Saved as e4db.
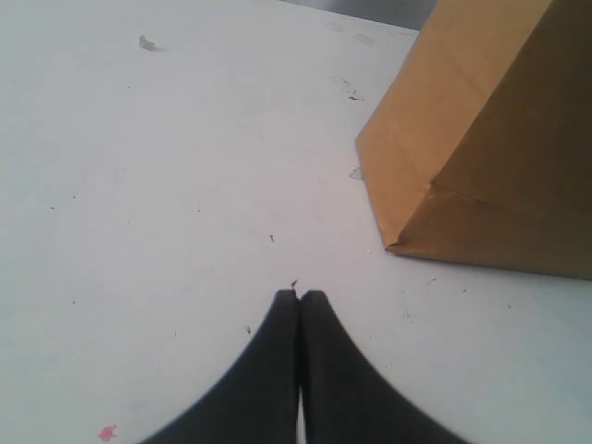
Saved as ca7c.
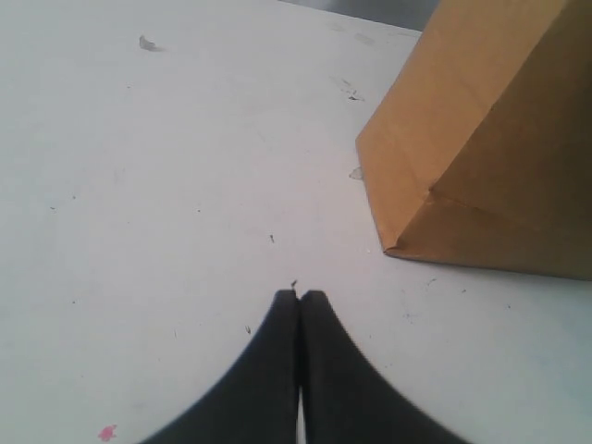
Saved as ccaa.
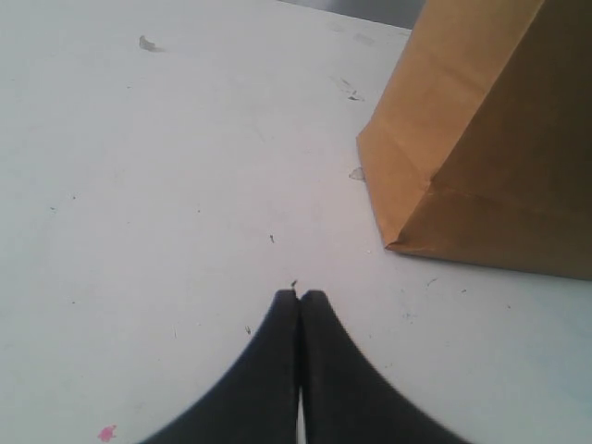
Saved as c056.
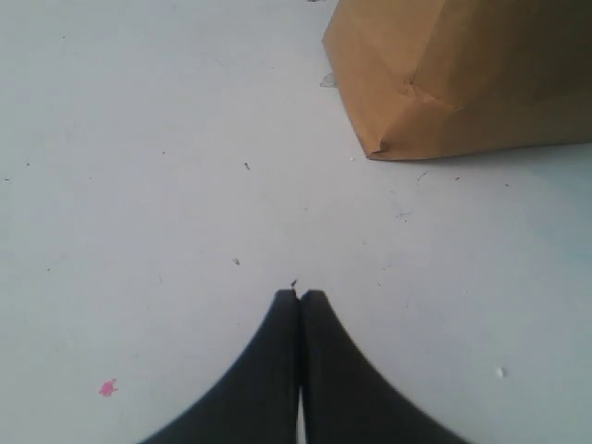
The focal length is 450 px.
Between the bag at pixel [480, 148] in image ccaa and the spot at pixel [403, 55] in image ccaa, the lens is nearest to the bag at pixel [480, 148] in image ccaa.
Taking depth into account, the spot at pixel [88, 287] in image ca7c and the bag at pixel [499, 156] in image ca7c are 10.1 inches apart.
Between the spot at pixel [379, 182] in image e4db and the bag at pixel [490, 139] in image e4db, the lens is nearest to the bag at pixel [490, 139] in image e4db.
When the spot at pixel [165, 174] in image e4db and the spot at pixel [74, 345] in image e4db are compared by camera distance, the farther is the spot at pixel [165, 174] in image e4db.
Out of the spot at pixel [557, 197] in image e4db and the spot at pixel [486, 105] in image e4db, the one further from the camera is the spot at pixel [557, 197] in image e4db.
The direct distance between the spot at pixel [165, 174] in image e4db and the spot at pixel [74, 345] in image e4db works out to 5.8 inches.
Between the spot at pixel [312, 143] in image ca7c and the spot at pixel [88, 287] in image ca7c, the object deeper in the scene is the spot at pixel [312, 143] in image ca7c.
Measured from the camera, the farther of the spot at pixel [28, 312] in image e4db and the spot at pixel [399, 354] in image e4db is the spot at pixel [399, 354] in image e4db.
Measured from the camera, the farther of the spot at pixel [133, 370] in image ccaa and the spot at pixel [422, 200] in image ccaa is the spot at pixel [422, 200] in image ccaa.
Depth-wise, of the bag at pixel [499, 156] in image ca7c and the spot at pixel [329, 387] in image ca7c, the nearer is the spot at pixel [329, 387] in image ca7c.
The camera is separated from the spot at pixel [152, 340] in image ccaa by 9.8 inches.
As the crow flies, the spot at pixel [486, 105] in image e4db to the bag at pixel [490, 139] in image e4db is 0.9 inches.
